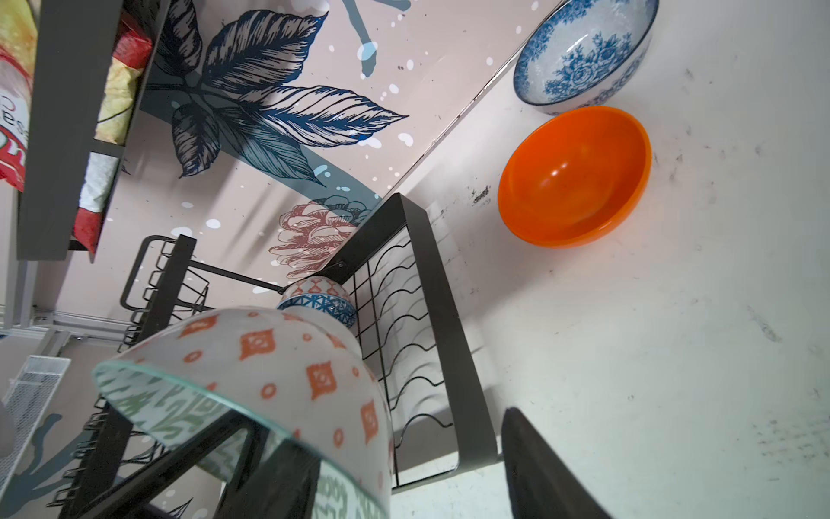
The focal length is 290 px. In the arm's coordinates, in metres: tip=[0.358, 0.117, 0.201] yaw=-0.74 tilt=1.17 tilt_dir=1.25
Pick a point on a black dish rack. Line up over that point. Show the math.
Black dish rack: pixel (393, 238)
Spot straight below the gripper: (596, 434)
Offset right in the picture ≈ -0.197 m
Offset up in the picture ≈ 0.235 m
Picture right, in the arm's axes = (cos(yaw), sin(yaw)) = (cos(-0.74), sin(-0.74)) = (0.738, -0.674)
Picture up, in the arm's axes = (-sin(yaw), cos(yaw)) = (0.674, 0.738)
Move = offset right × picture right + offset up × picture up = -0.197 × (0.738, -0.674) + 0.235 × (0.674, 0.738) = (0.013, 0.306) m
Target = tip + move = (0.358, 0.117) + (0.013, 0.306) = (0.371, 0.423) m
Length of the move = √(0.013² + 0.306²) = 0.306 m
Lined up to begin with (within 0.02 m)? 0.306 ≥ 0.02, so no
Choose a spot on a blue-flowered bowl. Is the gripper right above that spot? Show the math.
Blue-flowered bowl: pixel (580, 58)
Spot straight below the gripper: (596, 434)
Offset right in the picture ≈ 0.084 m, ignoring height (the point only appears left of the landing spot because of the viewpoint)
Offset up in the picture ≈ 0.322 m
Picture right, in the arm's axes = (cos(yaw), sin(yaw)) = (cos(-0.74), sin(-0.74)) = (0.738, -0.674)
Picture up, in the arm's axes = (-sin(yaw), cos(yaw)) = (0.674, 0.738)
Move = offset right × picture right + offset up × picture up = 0.084 × (0.738, -0.674) + 0.322 × (0.674, 0.738) = (0.279, 0.181) m
Target = tip + move = (0.358, 0.117) + (0.279, 0.181) = (0.637, 0.298) m
Length of the move = √(0.279² + 0.181²) = 0.333 m
Lined up (within 0.02 m)? 0.333 ≥ 0.02, so no
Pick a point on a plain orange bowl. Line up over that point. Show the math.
Plain orange bowl: pixel (575, 177)
Spot straight below the gripper: (596, 434)
Offset right in the picture ≈ 0.044 m, ignoring height (the point only appears left of the landing spot because of the viewpoint)
Offset up in the picture ≈ 0.189 m
Picture right, in the arm's axes = (cos(yaw), sin(yaw)) = (cos(-0.74), sin(-0.74)) = (0.738, -0.674)
Picture up, in the arm's axes = (-sin(yaw), cos(yaw)) = (0.674, 0.738)
Move = offset right × picture right + offset up × picture up = 0.044 × (0.738, -0.674) + 0.189 × (0.674, 0.738) = (0.160, 0.110) m
Target = tip + move = (0.358, 0.117) + (0.160, 0.110) = (0.518, 0.227) m
Length of the move = √(0.160² + 0.110²) = 0.194 m
Lined up to begin with (within 0.02 m)? 0.194 ≥ 0.02, so no
